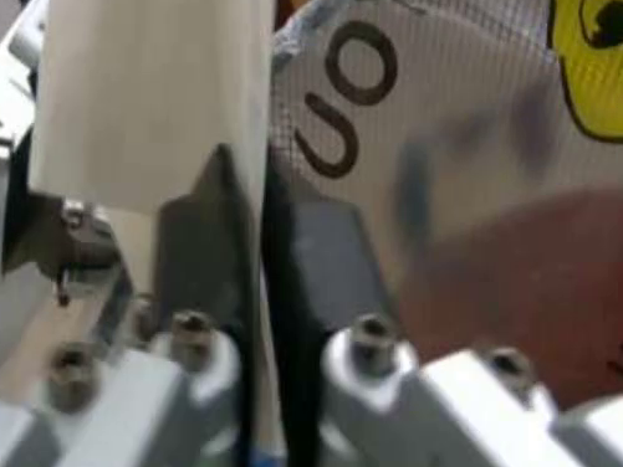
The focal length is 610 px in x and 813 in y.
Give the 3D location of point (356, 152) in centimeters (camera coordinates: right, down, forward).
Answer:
(1.7, -2.6, 26.4)

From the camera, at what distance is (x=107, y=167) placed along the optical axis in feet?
0.458

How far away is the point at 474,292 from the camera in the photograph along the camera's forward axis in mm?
277

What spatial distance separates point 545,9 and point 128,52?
0.526ft

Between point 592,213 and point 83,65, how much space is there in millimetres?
200

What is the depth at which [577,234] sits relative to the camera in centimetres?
25.7

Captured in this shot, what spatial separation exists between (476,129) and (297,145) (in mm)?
72

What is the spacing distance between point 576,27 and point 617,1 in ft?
0.044

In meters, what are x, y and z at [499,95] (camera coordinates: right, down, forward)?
(0.070, -0.041, 0.247)

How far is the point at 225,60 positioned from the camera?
0.130 meters

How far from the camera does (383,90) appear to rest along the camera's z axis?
0.256m

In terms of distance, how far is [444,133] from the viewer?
0.845 feet

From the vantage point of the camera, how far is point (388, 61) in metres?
0.253

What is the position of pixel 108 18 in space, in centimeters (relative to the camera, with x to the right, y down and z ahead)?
(-4.6, -3.6, 12.9)

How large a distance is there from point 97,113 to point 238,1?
1.57 inches

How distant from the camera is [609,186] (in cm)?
24.7

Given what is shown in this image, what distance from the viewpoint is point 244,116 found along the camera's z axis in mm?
128
